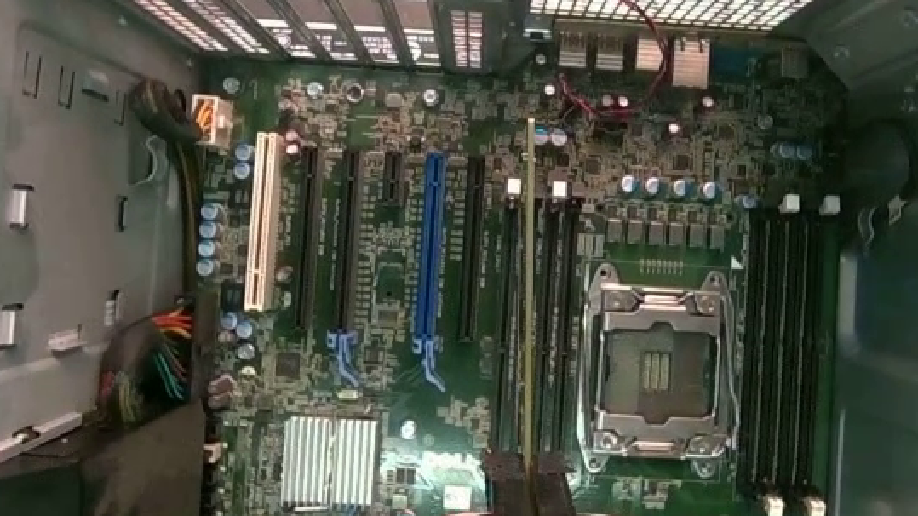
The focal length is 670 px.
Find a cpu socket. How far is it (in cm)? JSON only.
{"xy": [656, 378], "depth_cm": 33.4}
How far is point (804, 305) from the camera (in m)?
0.338
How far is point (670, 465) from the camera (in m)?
0.335
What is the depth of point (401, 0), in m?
0.244
